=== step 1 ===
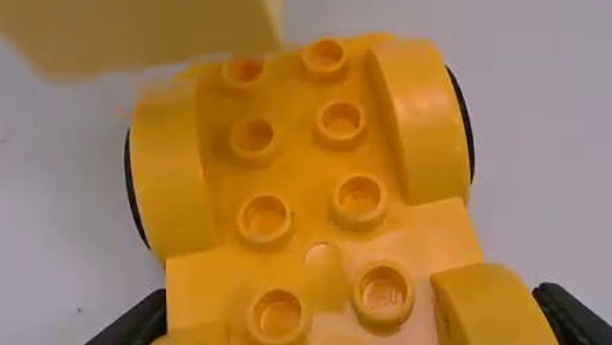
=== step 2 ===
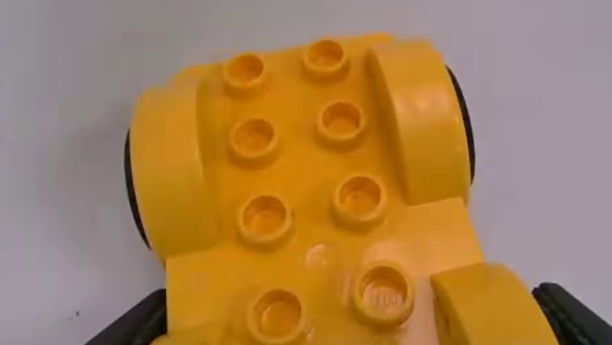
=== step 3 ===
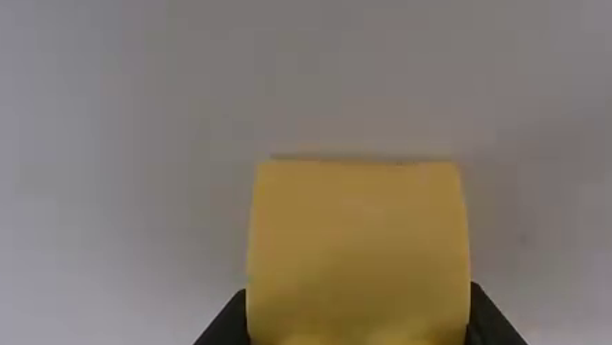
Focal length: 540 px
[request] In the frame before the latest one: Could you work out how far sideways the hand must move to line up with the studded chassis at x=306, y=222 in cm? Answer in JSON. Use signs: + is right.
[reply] {"right_cm": -0.8}
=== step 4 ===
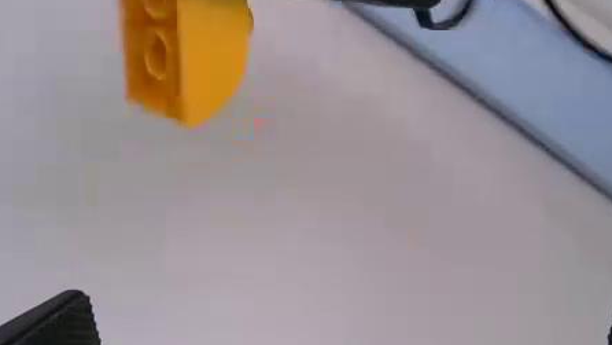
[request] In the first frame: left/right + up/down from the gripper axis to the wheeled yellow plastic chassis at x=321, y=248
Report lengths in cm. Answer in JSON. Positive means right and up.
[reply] {"right_cm": -0.6, "up_cm": 1.7}
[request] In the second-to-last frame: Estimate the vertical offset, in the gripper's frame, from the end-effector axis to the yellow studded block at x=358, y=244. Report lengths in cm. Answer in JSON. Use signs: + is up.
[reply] {"up_cm": 2.4}
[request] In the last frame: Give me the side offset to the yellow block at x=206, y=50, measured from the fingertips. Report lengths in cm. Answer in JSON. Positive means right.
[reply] {"right_cm": -3.8}
